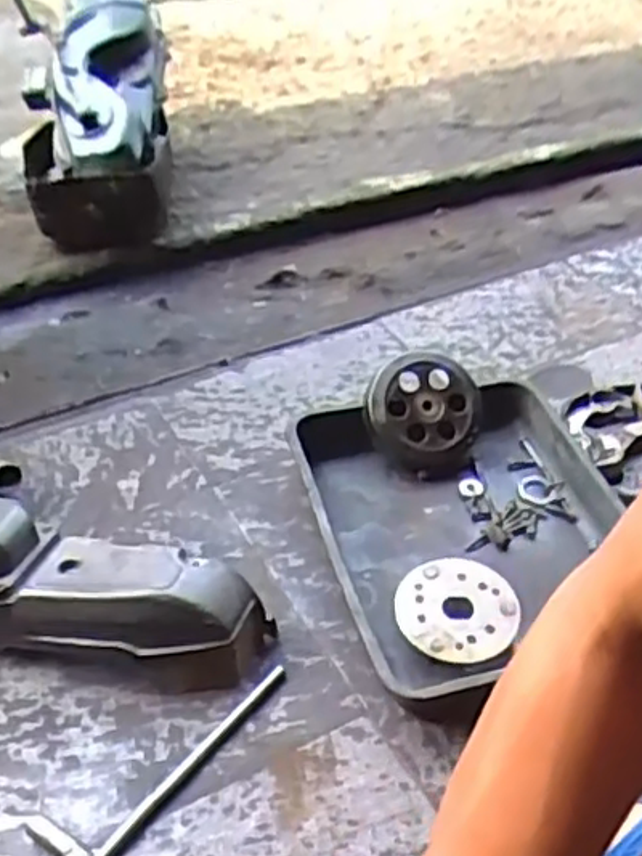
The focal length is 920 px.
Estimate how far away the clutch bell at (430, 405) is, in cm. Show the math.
Edges: (427, 350), (427, 475)
Actual span ≈ 12.5 cm
Span in the image = 475 - 350 = 125 px
Distance = focal length * actual span / span in the image = 920 * 12.5 / 125 = 92.0 cm
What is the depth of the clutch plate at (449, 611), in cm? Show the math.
Edges: (393, 611), (521, 611)
Actual span ≈ 10.9 cm
Span in the image = 521 - 393 = 128 px
Distance = focal length * actual span / span in the image = 920 * 10.9 / 128 = 78.3 cm
